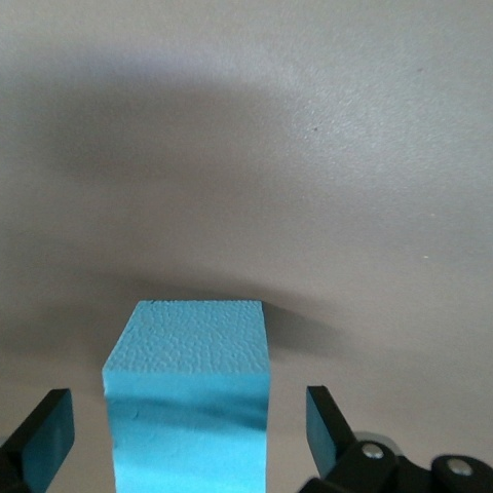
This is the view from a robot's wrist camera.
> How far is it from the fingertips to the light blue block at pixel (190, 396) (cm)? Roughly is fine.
Something like 3 centimetres.
